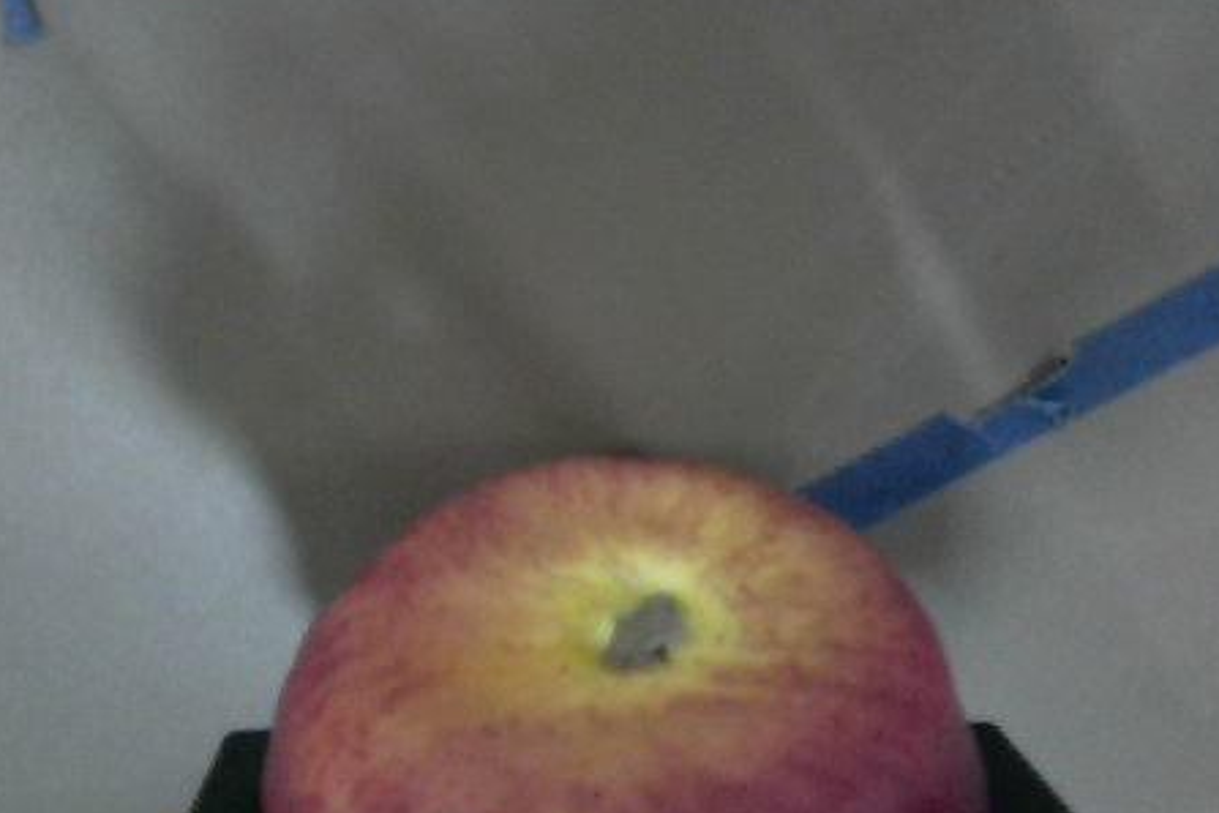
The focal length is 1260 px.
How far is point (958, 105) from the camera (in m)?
0.135
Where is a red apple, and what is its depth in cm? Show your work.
Pixel: (625, 718)
Edges: (279, 714), (961, 714)
Span in pixels = 961 - 279 = 682 px
Actual span ≈ 6.9 cm
Depth = focal length * actual span / span in pixels = 1260 * 6.9 / 682 = 12.7 cm
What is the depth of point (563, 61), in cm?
13.3
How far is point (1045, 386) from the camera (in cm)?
15.0
